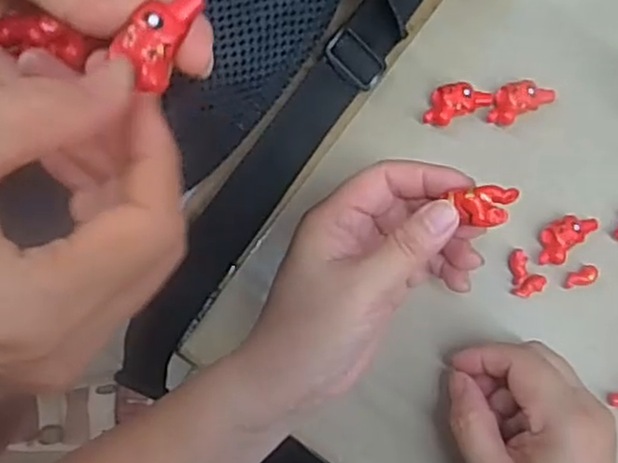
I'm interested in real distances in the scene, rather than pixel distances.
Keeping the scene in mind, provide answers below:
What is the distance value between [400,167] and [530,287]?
99 millimetres

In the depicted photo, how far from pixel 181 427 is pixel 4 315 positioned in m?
0.155

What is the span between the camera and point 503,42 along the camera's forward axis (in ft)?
1.240

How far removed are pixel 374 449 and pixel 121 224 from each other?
8.28 inches

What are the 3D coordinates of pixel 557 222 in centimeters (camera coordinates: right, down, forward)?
(12.9, -0.4, 34.8)

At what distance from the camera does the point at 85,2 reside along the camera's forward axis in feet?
0.738

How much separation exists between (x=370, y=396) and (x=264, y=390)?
0.230 feet

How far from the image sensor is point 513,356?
0.990 feet

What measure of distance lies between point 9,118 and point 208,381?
162 mm

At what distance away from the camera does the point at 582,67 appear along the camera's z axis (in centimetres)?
37.7

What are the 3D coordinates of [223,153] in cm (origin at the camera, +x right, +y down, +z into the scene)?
(-4.0, -3.6, 34.2)

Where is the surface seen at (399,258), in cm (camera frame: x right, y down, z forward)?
(3.9, 1.2, 29.2)

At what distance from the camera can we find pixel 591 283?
34.6cm

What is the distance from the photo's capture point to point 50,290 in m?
0.175

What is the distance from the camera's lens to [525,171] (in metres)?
0.366

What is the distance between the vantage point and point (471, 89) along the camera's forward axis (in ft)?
1.185

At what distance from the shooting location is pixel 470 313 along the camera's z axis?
0.351 meters

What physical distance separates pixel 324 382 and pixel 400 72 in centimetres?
17.1
